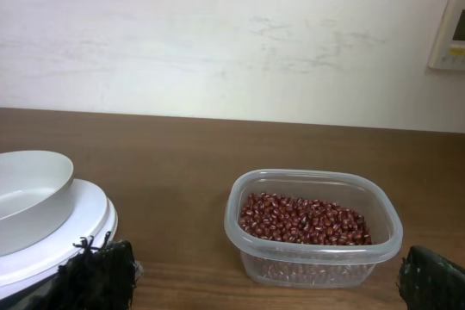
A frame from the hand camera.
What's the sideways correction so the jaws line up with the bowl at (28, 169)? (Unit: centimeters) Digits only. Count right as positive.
-26.2
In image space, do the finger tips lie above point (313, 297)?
yes
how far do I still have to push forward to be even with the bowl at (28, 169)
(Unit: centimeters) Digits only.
19.0
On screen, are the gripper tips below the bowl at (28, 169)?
yes
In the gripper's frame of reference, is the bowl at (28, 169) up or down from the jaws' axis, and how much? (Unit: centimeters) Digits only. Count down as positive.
6.6
